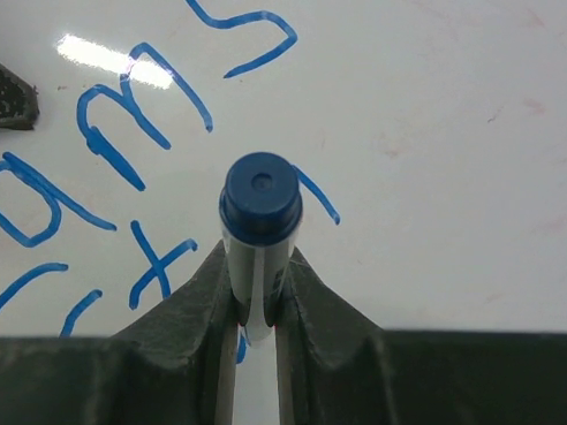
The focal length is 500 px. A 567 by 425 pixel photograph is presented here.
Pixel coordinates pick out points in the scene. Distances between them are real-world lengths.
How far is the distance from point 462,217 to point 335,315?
12.0 centimetres

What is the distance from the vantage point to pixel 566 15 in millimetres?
204

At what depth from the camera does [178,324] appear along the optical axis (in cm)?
8.4

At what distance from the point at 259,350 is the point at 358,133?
0.088 metres

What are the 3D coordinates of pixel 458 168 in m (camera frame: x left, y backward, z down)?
(-0.067, -0.193, -0.017)

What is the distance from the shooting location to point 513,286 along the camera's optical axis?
196mm

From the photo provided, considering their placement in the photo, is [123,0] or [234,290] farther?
[123,0]

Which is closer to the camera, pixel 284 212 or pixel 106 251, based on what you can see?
pixel 284 212

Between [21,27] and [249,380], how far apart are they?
14.9cm

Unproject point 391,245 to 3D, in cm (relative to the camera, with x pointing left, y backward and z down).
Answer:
(-4.0, -18.8, 1.2)

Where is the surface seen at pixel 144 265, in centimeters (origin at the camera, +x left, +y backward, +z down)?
(4.9, -17.7, 1.9)

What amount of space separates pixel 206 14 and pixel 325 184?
77 millimetres

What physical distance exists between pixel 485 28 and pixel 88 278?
0.588 feet

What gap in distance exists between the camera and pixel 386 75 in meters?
0.190

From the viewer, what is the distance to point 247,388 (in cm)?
18.3

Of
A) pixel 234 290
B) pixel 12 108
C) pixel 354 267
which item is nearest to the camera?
pixel 234 290

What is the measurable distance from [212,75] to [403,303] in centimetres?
11.0

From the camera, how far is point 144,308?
17.8cm

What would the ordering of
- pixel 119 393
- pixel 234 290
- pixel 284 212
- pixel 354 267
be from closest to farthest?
pixel 119 393 → pixel 284 212 → pixel 234 290 → pixel 354 267

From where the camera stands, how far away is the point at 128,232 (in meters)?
0.176

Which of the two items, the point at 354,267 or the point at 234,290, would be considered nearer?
the point at 234,290

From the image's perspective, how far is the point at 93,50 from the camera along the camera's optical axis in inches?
6.78

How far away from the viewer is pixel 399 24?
0.192 m
